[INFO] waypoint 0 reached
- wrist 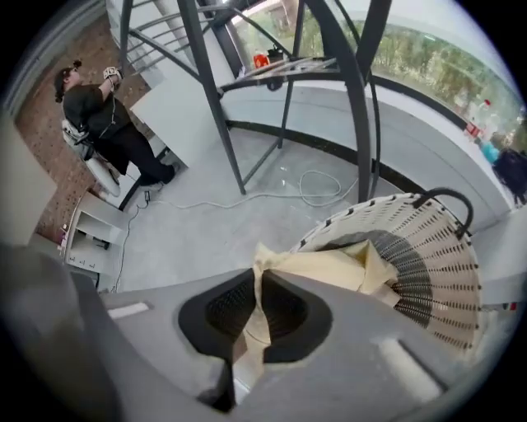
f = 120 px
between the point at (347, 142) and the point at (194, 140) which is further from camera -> point at (194, 140)
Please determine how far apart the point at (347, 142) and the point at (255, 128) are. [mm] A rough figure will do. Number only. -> 767
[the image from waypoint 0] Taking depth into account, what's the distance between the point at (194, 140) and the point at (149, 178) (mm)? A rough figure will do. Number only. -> 593
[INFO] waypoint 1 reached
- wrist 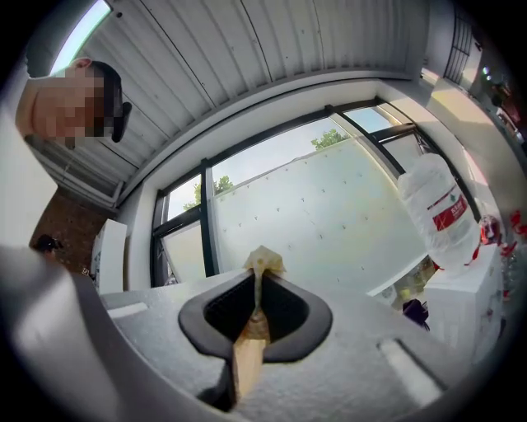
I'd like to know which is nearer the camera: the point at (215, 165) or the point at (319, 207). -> point at (319, 207)
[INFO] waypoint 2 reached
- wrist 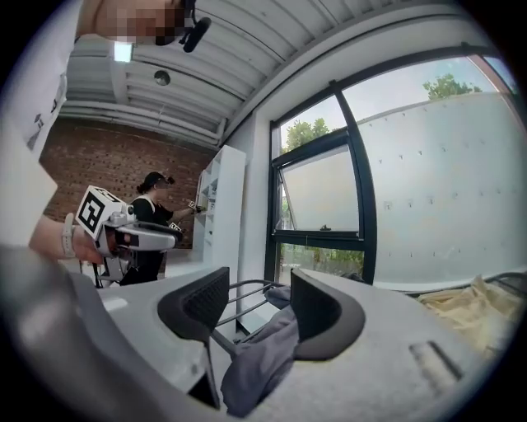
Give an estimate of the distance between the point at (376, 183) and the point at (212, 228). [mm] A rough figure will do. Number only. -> 1326
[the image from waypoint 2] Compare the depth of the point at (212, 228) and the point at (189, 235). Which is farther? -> point at (189, 235)
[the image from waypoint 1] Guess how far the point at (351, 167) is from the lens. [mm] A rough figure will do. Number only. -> 895
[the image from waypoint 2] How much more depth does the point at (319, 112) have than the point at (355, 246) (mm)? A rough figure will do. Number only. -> 359
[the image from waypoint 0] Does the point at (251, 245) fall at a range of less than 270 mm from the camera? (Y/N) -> N
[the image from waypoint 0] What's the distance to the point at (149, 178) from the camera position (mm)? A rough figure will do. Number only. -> 1001
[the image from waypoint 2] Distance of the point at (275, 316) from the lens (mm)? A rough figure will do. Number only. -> 311
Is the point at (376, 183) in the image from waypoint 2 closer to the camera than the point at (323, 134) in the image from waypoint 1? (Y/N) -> Y
